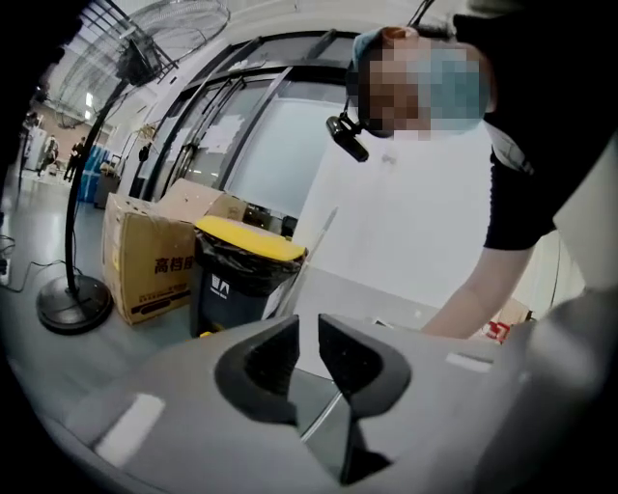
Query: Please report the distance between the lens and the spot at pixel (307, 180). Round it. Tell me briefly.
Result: Looking through the camera, the spot at pixel (307, 180) is about 1.13 meters away.
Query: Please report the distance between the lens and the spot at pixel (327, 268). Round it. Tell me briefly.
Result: Looking through the camera, the spot at pixel (327, 268) is about 0.76 meters away.
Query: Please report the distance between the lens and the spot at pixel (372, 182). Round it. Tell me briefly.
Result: Looking through the camera, the spot at pixel (372, 182) is about 0.74 meters away.
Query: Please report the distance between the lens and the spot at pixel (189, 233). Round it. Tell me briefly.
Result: Looking through the camera, the spot at pixel (189, 233) is about 0.58 meters away.
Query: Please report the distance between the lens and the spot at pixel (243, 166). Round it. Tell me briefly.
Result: Looking through the camera, the spot at pixel (243, 166) is about 1.23 meters away.
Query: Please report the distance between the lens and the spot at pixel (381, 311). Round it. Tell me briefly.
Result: Looking through the camera, the spot at pixel (381, 311) is about 0.52 meters away.
